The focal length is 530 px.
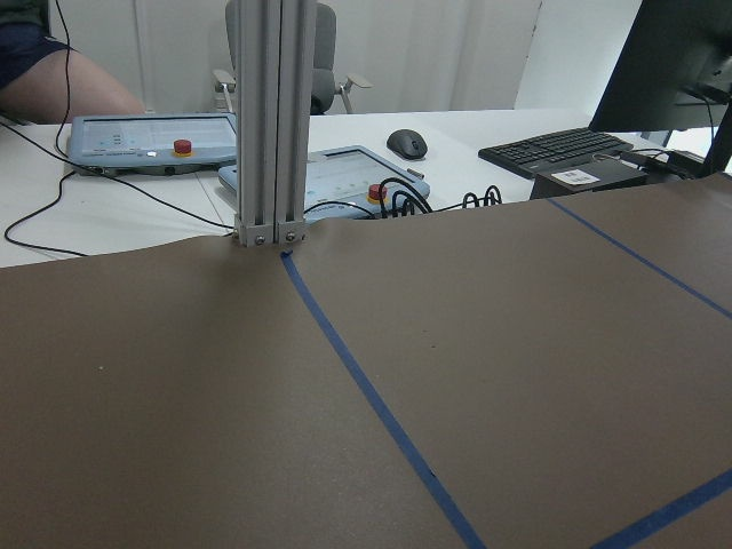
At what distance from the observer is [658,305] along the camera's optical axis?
538mm

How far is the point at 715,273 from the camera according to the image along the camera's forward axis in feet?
2.007

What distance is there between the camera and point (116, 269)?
0.479 metres

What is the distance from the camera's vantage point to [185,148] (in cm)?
87.1

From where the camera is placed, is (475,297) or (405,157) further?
(405,157)

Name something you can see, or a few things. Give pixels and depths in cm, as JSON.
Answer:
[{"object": "aluminium post", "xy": [269, 114], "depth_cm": 46.2}]

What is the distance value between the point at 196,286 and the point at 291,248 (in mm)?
108

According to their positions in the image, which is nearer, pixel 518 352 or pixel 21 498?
pixel 21 498

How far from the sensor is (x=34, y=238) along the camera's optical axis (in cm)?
66.7

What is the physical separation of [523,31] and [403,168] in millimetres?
1409

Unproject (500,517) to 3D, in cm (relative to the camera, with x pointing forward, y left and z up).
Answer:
(31.6, -8.0, -14.4)

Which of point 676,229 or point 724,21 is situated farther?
point 724,21

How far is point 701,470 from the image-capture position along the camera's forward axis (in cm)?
36.6

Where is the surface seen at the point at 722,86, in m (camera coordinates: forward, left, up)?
(0.980, -0.662, 0.354)

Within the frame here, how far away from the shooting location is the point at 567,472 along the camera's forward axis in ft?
1.152

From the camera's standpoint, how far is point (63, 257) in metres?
0.643

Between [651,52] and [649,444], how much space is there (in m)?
0.721

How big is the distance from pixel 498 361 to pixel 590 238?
29.4cm
